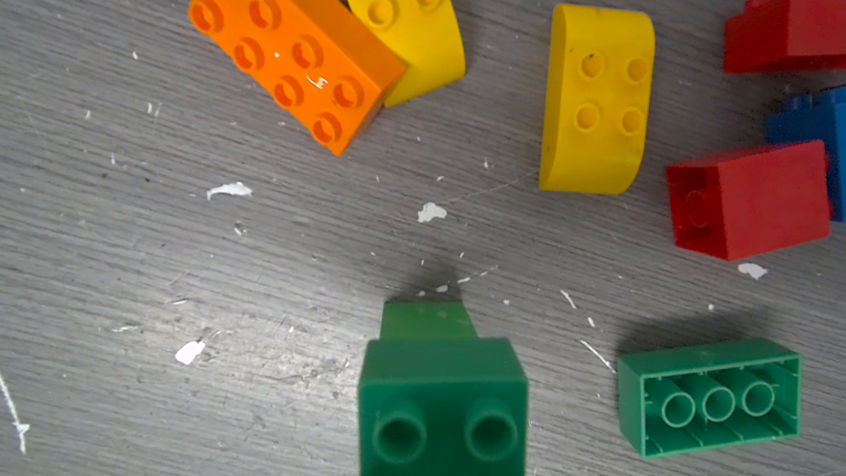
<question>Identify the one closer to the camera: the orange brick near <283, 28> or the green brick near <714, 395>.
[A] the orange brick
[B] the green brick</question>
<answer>A</answer>
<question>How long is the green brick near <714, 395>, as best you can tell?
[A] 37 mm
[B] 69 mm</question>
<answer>B</answer>
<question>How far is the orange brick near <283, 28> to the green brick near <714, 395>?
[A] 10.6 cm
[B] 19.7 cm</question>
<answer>B</answer>
